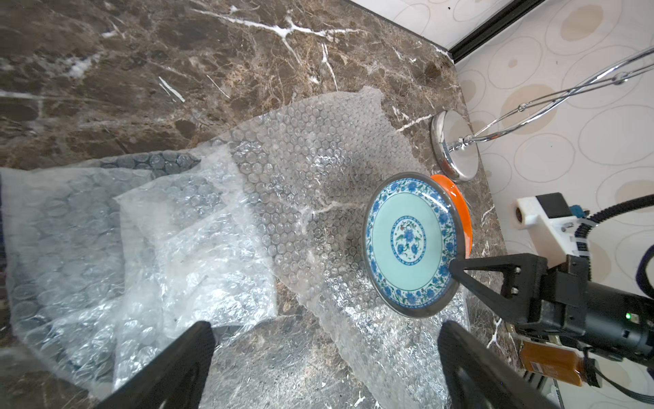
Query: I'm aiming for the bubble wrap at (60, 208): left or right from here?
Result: The bubble wrap at (60, 208)? left.
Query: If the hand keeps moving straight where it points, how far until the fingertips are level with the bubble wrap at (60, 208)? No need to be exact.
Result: Roughly 0.06 meters.
